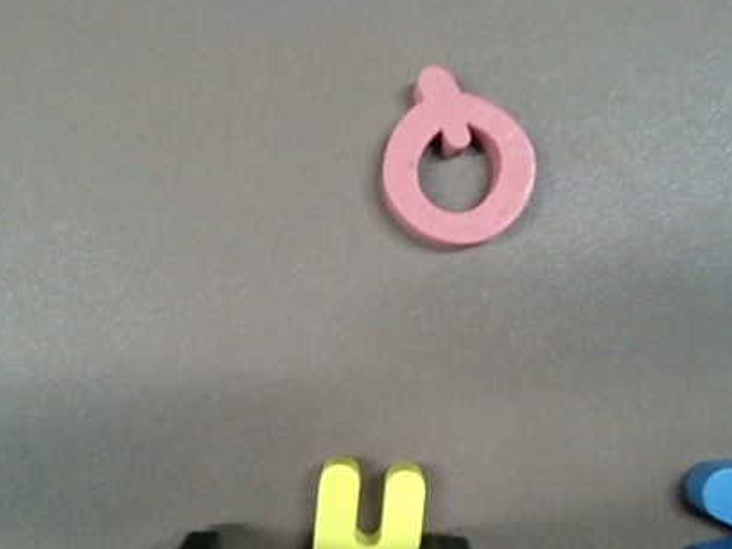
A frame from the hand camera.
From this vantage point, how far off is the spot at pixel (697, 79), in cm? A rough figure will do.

About 16 centimetres.

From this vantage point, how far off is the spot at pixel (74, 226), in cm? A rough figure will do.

About 16 centimetres.

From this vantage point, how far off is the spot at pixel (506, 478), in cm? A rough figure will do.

About 16 centimetres.

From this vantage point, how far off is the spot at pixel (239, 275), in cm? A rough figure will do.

About 16 centimetres.

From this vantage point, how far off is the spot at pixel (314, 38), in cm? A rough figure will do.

About 16 centimetres.

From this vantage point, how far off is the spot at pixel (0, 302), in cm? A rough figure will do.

About 16 centimetres.

